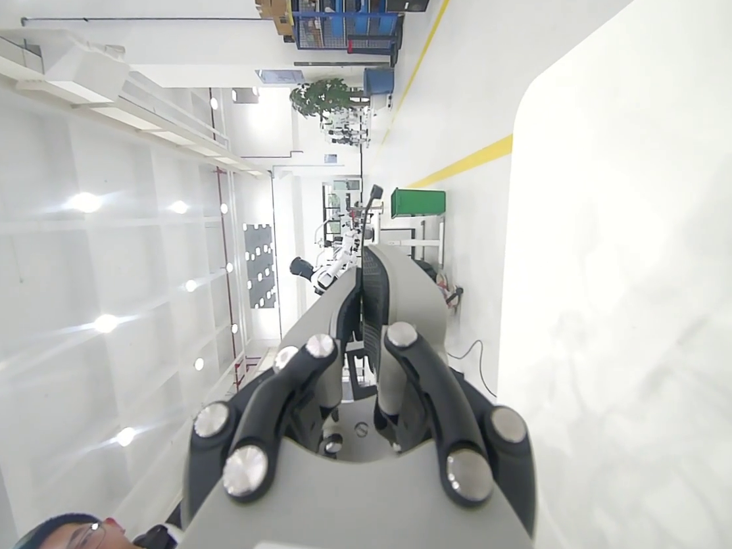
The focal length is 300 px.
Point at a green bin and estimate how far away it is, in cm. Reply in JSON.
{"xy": [406, 203], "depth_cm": 254.7}
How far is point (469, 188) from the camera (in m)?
2.131
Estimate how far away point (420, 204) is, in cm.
256.0
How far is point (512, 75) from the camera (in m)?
1.582
